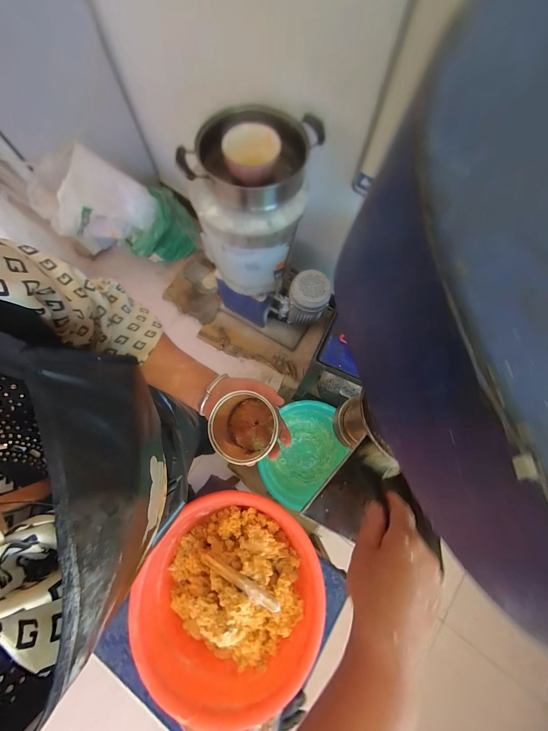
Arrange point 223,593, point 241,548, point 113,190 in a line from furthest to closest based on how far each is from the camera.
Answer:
1. point 113,190
2. point 241,548
3. point 223,593

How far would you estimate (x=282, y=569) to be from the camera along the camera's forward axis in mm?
689

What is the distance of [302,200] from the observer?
0.767 m

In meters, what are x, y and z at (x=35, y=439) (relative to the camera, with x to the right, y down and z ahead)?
(-0.147, 0.046, 0.162)

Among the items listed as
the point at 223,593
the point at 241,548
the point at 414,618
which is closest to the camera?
the point at 414,618

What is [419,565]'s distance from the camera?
21.8cm

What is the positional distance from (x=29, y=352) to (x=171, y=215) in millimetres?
1597

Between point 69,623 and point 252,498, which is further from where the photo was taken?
point 252,498

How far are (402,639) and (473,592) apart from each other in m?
1.895

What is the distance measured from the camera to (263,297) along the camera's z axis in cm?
116.9

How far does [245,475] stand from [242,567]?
1.764 feet

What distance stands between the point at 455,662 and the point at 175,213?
2878 mm

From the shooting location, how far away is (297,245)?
3.995ft

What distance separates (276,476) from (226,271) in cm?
89.7

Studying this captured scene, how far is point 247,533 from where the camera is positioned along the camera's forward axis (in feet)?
2.318

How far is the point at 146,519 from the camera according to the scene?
0.772ft

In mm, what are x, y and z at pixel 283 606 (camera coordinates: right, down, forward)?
(23, 577, 629)

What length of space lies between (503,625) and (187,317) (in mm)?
2302

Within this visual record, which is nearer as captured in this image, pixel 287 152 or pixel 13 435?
pixel 13 435

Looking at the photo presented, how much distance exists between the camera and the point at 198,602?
24.78 inches

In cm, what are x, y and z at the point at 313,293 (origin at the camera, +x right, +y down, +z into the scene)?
(16.4, -29.9, 109.5)

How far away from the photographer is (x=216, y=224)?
2.554 feet
